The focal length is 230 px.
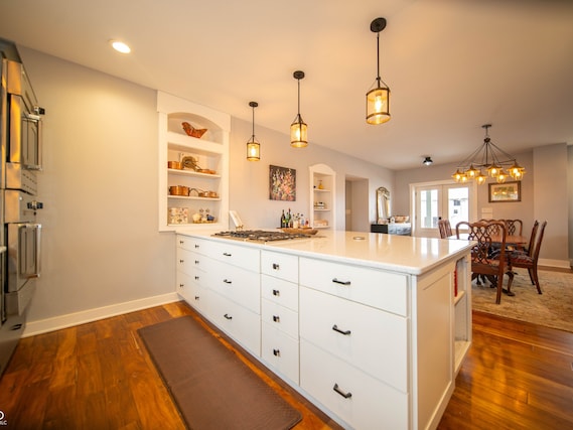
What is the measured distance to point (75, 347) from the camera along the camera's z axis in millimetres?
1986

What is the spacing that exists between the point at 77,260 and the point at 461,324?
3.50 m

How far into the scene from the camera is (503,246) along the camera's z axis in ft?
8.50

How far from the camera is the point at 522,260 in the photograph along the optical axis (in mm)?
2942

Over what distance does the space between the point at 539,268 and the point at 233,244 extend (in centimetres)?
604

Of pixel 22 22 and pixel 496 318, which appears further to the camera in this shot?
pixel 496 318

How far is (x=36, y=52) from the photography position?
2.24m

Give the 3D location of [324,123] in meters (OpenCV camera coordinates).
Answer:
(0.64, -1.48, 3.68)

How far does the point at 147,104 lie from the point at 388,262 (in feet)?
10.2

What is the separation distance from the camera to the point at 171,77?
255 cm

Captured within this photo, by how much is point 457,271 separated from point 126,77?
369 cm

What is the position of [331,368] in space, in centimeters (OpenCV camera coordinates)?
(24, 79, 117)

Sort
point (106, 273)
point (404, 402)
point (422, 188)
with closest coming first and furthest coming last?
point (404, 402)
point (106, 273)
point (422, 188)

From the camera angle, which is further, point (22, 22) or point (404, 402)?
point (22, 22)

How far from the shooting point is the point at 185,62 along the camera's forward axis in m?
2.30

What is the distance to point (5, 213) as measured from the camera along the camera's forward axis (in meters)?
1.59

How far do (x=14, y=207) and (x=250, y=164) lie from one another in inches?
97.1

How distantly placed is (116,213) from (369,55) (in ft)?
9.85

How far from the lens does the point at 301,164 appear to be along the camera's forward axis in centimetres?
438

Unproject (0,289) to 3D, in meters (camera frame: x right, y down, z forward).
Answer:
(-1.79, 0.47, 1.55)

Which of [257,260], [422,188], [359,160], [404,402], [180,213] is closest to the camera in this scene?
[404,402]

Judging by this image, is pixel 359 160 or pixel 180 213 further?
pixel 359 160

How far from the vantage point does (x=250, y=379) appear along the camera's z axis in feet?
5.09
